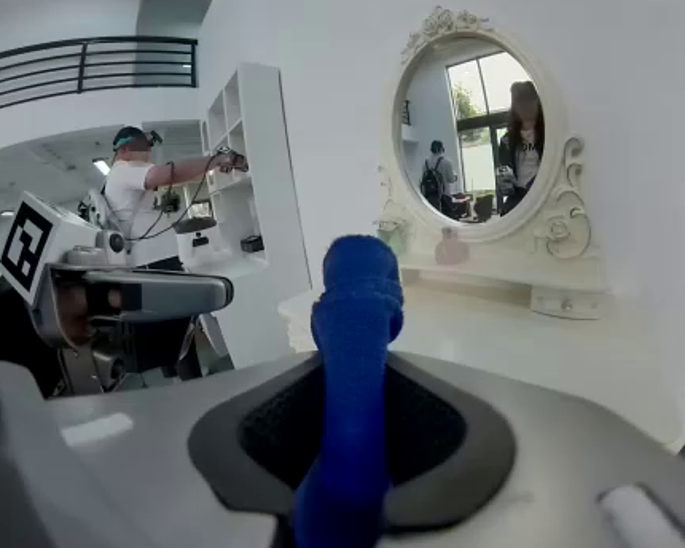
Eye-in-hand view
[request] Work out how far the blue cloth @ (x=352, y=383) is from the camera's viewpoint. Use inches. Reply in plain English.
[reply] The blue cloth @ (x=352, y=383) has a depth from the camera of 3.3 inches.
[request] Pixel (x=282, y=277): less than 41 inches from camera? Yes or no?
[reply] no
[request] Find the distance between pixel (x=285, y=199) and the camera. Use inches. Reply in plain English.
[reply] The estimated depth of pixel (x=285, y=199) from the camera is 50.9 inches.
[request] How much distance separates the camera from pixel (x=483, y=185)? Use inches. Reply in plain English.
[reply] The photo places pixel (x=483, y=185) at a depth of 23.6 inches.
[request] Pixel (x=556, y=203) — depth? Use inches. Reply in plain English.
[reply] The photo places pixel (x=556, y=203) at a depth of 17.6 inches.
